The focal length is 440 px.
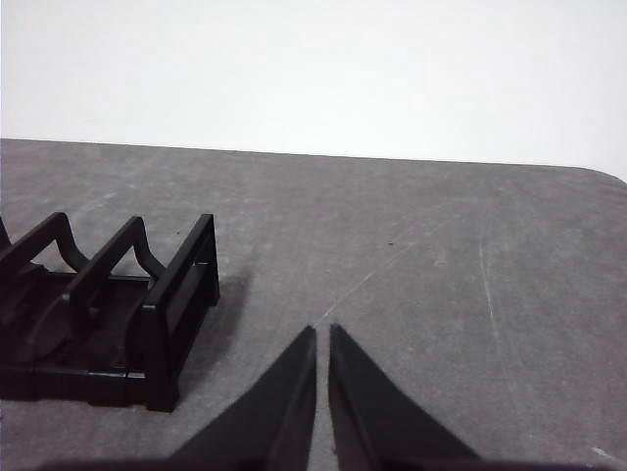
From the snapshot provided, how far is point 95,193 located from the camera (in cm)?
55.2

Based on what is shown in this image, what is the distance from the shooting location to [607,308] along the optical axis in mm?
385

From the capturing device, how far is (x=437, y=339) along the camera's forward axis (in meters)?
0.340

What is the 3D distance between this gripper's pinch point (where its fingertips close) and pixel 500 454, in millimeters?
191

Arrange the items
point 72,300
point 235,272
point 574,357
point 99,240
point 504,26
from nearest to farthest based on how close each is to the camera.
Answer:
point 72,300 < point 574,357 < point 235,272 < point 99,240 < point 504,26

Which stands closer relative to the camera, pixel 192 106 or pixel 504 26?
pixel 504 26

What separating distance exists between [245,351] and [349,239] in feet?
0.635

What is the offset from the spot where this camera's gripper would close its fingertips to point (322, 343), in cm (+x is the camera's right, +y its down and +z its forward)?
(0.0, 5.2, 20.6)

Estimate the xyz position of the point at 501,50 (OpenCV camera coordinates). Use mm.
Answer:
(268, -274, 662)

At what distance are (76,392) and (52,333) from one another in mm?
51

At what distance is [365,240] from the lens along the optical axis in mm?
476

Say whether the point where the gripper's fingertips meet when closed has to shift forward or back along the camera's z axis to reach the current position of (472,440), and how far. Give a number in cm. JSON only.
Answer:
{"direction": "forward", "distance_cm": 13.8}

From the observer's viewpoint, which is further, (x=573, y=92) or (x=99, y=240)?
(x=573, y=92)

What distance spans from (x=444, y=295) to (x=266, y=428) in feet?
1.114

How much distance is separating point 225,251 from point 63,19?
1.610 ft

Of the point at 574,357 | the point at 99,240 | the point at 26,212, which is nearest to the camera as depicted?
the point at 574,357

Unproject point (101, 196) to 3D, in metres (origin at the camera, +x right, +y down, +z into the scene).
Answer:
(-0.270, -0.046, 0.544)

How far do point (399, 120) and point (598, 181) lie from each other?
0.317 m

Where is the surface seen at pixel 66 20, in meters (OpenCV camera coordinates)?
(-0.378, -0.317, 0.656)

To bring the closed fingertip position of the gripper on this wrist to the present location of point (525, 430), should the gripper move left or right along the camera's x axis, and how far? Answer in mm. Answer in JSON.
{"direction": "right", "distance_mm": 123}

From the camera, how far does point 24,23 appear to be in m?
0.658

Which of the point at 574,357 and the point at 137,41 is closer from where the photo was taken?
the point at 574,357

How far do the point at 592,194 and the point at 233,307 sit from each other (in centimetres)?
53.8

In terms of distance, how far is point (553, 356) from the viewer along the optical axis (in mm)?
328

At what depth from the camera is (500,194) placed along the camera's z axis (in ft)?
2.005

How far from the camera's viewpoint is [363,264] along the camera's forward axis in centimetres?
43.2

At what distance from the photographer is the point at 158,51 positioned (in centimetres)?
67.4
